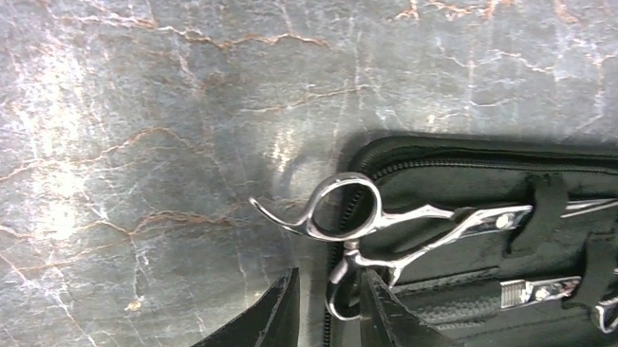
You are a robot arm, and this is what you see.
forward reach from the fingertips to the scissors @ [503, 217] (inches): 1.0
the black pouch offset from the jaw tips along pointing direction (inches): 1.2
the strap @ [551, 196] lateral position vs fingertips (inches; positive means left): -3.5
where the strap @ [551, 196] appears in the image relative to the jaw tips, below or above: above
